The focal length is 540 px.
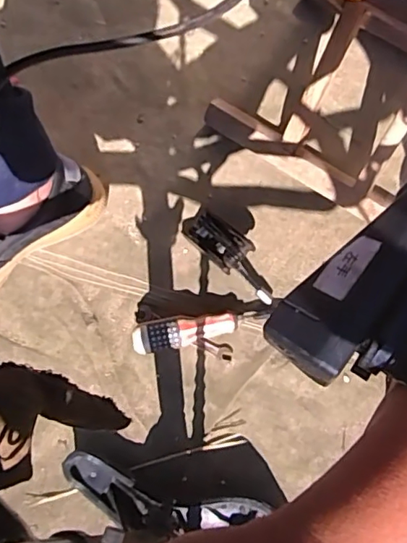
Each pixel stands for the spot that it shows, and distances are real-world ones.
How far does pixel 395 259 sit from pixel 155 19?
0.664 m

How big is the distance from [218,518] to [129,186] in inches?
15.61

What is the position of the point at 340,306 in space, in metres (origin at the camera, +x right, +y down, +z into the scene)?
(0.044, 0.011, 0.170)

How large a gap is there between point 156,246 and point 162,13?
32.2 centimetres

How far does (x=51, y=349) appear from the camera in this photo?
62.1 centimetres

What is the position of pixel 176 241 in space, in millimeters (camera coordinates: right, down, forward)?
(-32, -36, 654)

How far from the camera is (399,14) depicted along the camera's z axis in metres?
0.383

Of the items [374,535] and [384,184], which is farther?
[384,184]

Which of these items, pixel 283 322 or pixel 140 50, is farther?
pixel 140 50

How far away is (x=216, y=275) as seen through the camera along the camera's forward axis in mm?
636

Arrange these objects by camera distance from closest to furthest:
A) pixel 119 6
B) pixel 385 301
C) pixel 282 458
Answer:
pixel 385 301, pixel 282 458, pixel 119 6

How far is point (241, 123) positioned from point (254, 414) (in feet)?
1.125

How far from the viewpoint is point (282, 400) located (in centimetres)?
58.7

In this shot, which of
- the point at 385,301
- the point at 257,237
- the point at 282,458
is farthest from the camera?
the point at 257,237

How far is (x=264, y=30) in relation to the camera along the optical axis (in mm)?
733

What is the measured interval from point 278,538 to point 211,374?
45.3cm

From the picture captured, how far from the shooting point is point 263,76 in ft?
2.343

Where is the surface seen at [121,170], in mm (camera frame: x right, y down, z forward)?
(-102, -126, 689)

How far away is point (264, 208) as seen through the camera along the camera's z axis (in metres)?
0.659

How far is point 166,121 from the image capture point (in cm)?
70.0

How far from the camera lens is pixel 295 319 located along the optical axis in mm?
174

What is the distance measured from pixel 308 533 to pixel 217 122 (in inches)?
22.75
